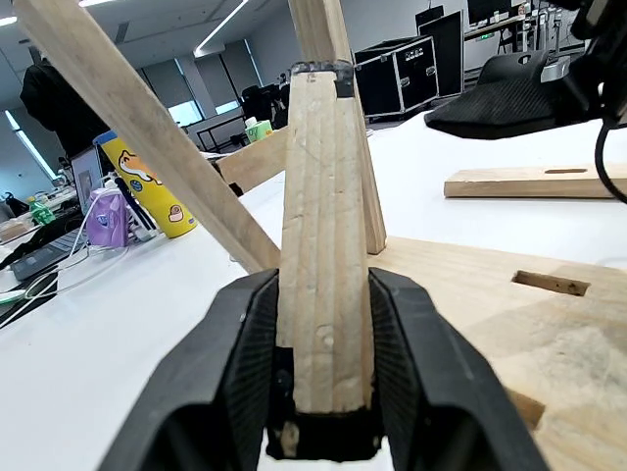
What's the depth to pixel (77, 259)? 72.0 cm.
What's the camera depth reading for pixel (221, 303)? 7.1 cm.
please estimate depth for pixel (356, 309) 8.8 cm.
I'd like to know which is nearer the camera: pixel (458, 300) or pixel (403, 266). Pixel (458, 300).
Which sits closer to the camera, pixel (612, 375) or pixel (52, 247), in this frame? Pixel (612, 375).
